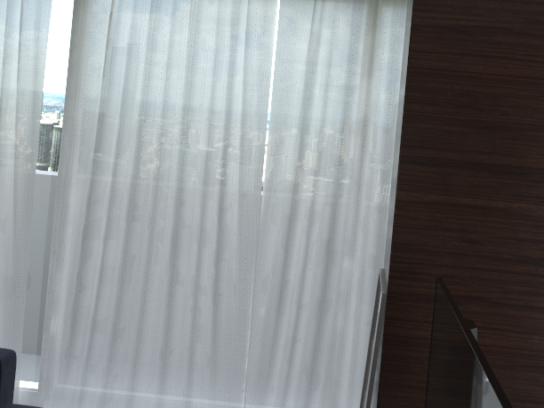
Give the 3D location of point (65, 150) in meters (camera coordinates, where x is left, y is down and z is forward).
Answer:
(1.18, -0.31, 4.60)

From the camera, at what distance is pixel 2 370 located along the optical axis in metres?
3.99

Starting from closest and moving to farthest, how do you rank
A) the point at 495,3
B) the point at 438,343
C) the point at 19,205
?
the point at 438,343 < the point at 495,3 < the point at 19,205

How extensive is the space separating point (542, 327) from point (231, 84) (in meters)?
2.29

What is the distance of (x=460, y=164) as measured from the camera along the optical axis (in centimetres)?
257

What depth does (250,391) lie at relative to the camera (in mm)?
4464

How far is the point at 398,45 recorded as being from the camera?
4163 millimetres

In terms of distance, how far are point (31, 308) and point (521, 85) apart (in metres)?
3.27

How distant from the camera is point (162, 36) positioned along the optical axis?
4.37 meters

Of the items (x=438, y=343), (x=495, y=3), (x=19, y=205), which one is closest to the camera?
(x=438, y=343)

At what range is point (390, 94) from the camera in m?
4.19

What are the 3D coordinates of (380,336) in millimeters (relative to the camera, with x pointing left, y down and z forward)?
(-360, 438, 2641)

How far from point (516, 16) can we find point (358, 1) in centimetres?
178

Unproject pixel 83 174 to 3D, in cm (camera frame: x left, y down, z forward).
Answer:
(105, -17, 450)

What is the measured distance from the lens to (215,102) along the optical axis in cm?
434

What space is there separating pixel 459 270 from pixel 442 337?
0.41 meters

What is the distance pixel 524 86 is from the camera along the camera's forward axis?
253cm

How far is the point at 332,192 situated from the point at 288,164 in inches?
11.7

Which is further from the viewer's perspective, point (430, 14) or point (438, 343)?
point (430, 14)

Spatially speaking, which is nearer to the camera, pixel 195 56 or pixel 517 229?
pixel 517 229

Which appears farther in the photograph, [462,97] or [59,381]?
[59,381]

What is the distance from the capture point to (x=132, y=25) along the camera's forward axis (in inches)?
172

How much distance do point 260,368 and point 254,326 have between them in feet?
0.77
